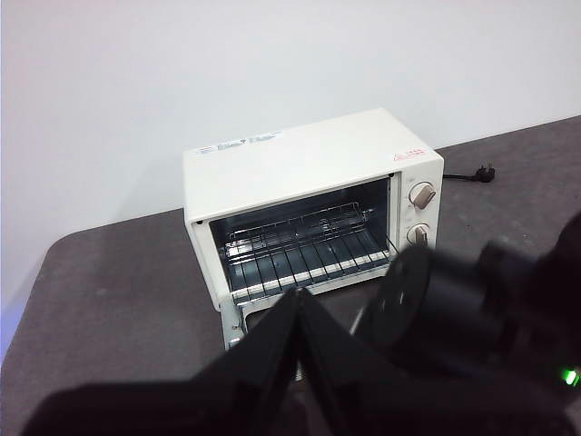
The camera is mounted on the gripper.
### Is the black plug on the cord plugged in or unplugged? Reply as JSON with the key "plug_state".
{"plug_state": "unplugged"}

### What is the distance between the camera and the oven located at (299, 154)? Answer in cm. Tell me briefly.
The oven located at (299, 154) sits about 62.3 centimetres away.

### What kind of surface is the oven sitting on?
A dark grey tabletop

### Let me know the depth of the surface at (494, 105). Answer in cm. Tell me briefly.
97.9 centimetres.

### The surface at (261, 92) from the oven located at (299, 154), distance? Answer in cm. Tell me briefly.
That's roughly 27.4 centimetres.

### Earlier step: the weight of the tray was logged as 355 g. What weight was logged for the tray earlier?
The tray's weight was logged as 355 g.

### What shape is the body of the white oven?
The oven's body is a rectangular box.

